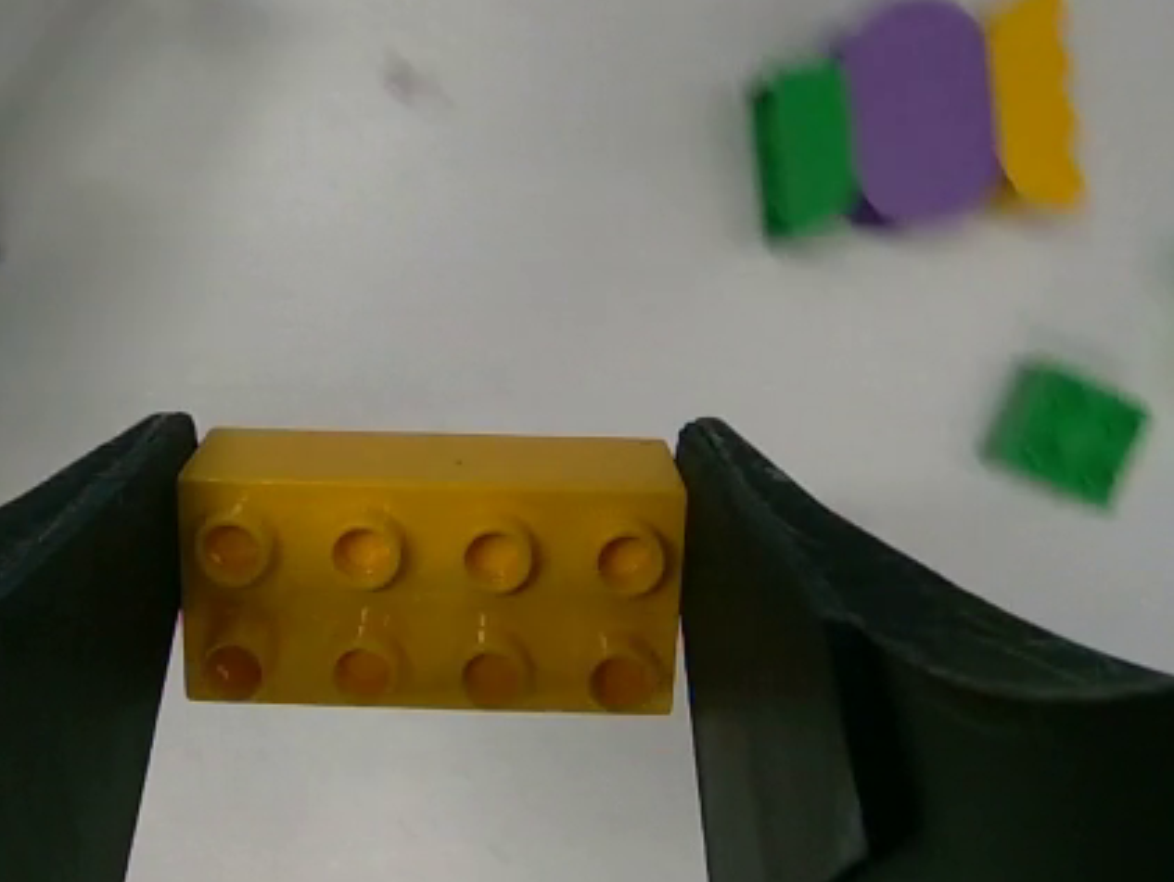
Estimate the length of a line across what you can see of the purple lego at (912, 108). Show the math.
True size ≈ 3.7 cm
Edges: (852, 117), (992, 98)
Apparent size = √((992 − 852)² + (117 − 98)²) = 141 px
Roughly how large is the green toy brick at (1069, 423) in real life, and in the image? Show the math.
True size ≈ 3.0 cm
Edges: (1043, 483), (1088, 381)
Apparent size = √((1088 − 1043)² + (483 − 381)²) = 111 px
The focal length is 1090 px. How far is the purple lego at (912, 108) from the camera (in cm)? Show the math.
Depth = focal length × true size / apparent size = 1090 × 3.7 / 141 = 28.6 cm
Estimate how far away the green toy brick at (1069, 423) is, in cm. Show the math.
Depth = focal length × true size / apparent size = 1090 × 3.0 / 111 = 29.5 cm
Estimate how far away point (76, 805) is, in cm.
10.4
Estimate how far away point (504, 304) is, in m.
0.31
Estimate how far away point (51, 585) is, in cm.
9.7
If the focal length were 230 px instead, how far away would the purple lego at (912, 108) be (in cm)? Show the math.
Depth = focal length × true size / apparent size = 230 × 3.7 / 141 = 6.0 cm
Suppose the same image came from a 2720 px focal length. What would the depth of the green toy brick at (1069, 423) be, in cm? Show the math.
Depth = focal length × true size / apparent size = 2720 × 3.0 / 111 = 73.5 cm
